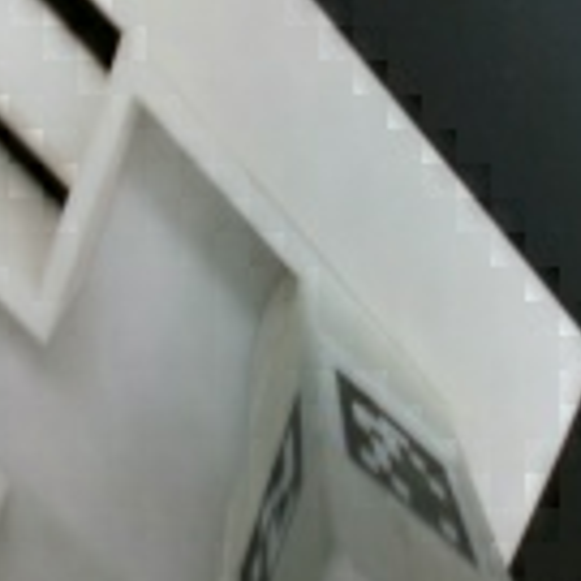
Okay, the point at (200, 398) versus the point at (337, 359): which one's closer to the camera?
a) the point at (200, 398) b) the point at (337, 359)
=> b
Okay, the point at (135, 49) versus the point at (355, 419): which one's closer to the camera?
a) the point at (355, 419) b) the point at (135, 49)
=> a
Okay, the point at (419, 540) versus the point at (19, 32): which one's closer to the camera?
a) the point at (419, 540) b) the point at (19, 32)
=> a
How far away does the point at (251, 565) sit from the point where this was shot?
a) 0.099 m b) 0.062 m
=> a
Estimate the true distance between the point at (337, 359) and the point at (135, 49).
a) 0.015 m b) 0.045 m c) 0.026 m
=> b
